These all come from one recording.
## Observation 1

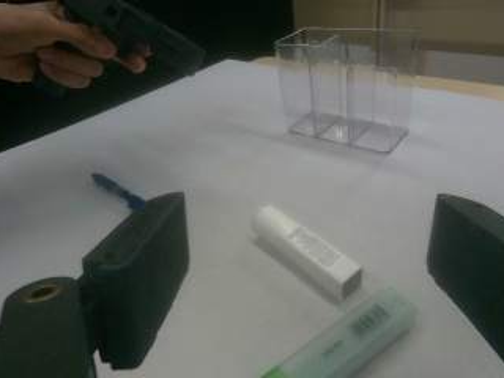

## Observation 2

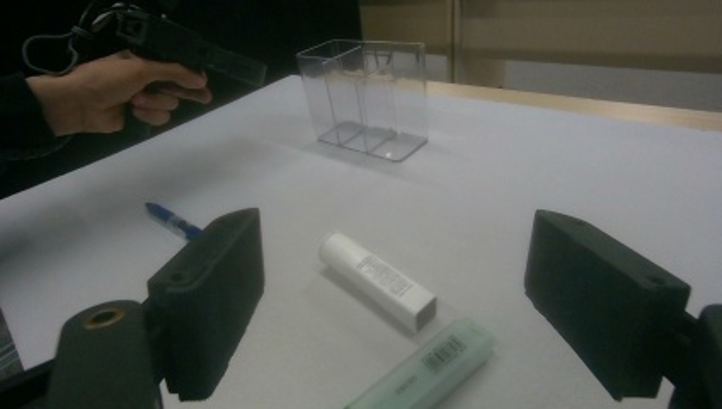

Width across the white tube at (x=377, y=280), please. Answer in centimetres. 2.2cm
